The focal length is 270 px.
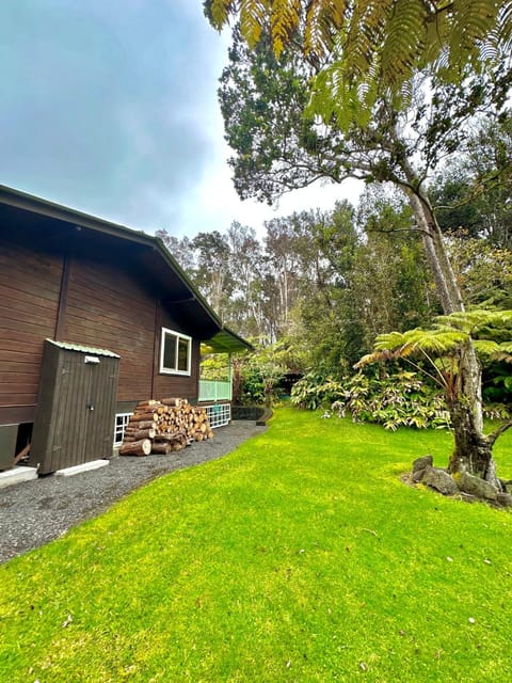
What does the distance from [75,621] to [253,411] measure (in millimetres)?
10916

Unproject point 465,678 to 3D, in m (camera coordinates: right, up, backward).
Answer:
(1.04, -1.67, -1.33)

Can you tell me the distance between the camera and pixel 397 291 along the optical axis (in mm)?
9242

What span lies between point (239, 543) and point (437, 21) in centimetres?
351

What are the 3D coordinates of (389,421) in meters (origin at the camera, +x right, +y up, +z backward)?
(3.68, -2.19, -7.37)

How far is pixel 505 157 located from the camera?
4176mm

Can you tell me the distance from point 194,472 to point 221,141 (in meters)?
10.1

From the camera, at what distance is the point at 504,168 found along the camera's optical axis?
414cm

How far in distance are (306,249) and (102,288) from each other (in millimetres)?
10834

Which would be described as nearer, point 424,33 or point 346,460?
point 424,33

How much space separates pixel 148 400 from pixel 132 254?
141 inches

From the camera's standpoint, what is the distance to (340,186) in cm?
676

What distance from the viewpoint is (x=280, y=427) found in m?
8.80

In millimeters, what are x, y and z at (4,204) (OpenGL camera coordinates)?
(-3583, 1955, -3820)

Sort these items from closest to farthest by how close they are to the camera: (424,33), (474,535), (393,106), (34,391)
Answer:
(424,33)
(393,106)
(474,535)
(34,391)

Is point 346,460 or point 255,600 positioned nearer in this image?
point 255,600

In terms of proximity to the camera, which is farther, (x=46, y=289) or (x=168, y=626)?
(x=46, y=289)

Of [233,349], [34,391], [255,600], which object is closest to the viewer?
[255,600]

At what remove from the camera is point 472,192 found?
186 inches

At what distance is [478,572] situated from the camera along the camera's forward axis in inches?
82.1

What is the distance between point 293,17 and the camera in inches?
47.2

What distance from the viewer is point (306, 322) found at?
11.8 m

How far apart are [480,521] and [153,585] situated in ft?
10.4
